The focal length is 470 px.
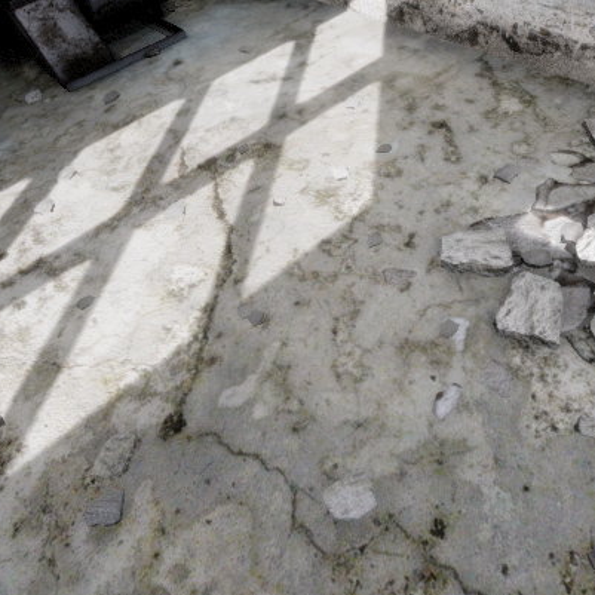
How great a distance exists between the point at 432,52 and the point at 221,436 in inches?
140

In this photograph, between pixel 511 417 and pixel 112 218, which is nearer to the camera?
pixel 511 417

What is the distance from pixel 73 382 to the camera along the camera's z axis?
270 centimetres

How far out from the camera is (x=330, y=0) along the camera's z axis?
4906 mm

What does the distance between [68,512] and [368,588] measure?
1.31 meters

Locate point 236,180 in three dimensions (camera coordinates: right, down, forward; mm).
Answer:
(-422, -860, 3404)

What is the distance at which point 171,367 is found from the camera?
8.52 feet

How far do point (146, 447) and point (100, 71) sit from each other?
4143 millimetres

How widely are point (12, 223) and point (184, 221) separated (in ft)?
4.50

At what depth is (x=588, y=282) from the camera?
7.35 feet

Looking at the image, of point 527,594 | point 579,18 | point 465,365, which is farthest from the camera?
point 579,18

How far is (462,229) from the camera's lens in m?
2.65

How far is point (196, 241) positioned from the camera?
312 cm

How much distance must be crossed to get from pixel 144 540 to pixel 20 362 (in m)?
1.31

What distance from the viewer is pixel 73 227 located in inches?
138

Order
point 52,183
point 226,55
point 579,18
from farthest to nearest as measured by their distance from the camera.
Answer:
point 226,55
point 52,183
point 579,18

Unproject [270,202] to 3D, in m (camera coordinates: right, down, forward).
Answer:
(-0.17, -0.65, 3.18)

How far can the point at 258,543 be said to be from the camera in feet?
6.58

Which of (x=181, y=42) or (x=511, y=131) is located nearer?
(x=511, y=131)

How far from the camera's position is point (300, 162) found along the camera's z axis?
3362 mm

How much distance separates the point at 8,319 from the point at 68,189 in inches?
47.1

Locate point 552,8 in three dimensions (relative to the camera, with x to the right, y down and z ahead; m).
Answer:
(1.84, -2.09, 3.00)
